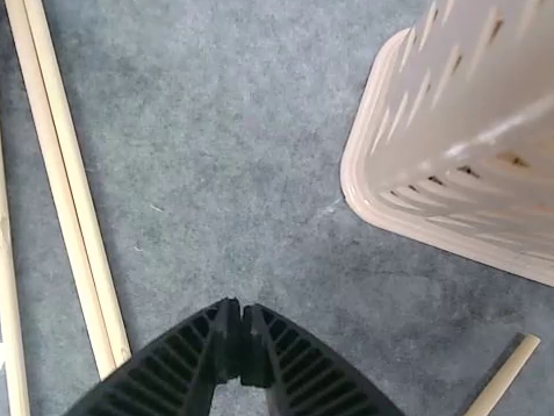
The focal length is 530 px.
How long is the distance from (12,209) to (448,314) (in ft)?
0.50

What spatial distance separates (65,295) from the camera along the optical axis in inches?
6.78

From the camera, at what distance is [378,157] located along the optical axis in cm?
16.4

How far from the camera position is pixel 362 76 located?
0.618 feet

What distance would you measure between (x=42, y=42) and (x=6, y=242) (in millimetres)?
67

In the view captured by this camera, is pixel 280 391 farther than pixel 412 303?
No

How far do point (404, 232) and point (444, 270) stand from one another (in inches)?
0.76

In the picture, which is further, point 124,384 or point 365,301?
point 365,301

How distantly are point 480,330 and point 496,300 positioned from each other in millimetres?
12

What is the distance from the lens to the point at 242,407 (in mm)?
175

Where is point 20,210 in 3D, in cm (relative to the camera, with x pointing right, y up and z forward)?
(-8.5, -0.1, 17.3)

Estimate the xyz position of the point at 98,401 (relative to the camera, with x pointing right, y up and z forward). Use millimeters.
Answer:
(-31, -34, 91)

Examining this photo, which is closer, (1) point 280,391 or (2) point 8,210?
(1) point 280,391

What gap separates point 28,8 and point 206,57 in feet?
0.20

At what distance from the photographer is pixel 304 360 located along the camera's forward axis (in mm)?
110

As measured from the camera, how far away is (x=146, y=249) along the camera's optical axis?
0.580 feet

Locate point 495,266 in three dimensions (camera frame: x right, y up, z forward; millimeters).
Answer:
(77, -21, 187)

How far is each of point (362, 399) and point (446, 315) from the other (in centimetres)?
9.9

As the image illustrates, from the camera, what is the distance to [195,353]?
11.1cm

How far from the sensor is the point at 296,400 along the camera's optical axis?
0.10 m

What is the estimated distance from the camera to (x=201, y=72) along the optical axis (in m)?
0.18
